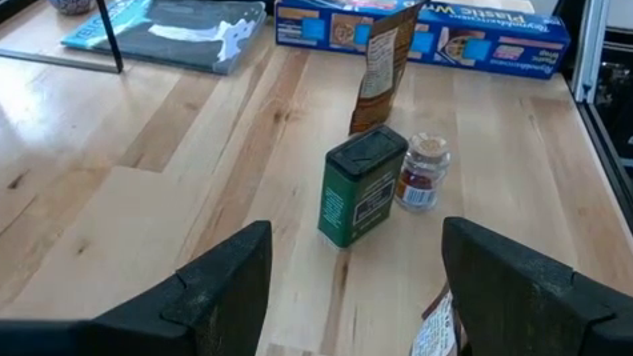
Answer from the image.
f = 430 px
Input: Guess how far the upright packet at column 380, row 60 is from the lens. (Unit: mm) Number only.
Output: 383
Input: Which is farther from the spot the photo was taken from, the point at column 285, row 34 or the point at column 3, row 298?
Output: point at column 285, row 34
Input: In this picture, how far from the camera is the point at column 19, row 88? (Unit: mm) Number only.
Output: 455
Input: Range to the point at column 193, row 182? (Unit: mm) Number only.
Output: 377
Input: Please tell me whether the point at column 229, row 180 or the point at column 84, row 104 is farther from the camera.
Output: point at column 84, row 104
